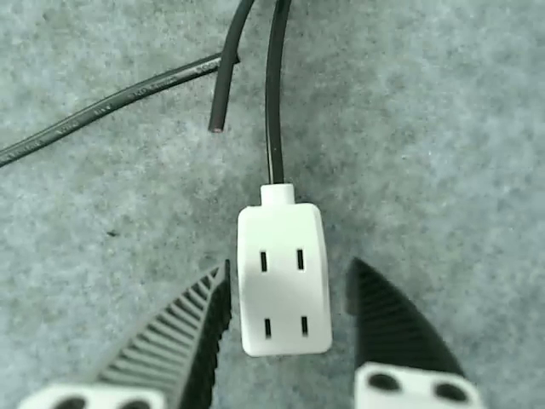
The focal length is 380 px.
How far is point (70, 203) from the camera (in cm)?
14.5
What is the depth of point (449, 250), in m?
0.150
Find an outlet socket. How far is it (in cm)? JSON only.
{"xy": [283, 294], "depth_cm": 12.7}
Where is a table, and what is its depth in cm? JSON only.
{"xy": [443, 128], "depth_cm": 15.2}
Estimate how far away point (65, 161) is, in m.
0.146
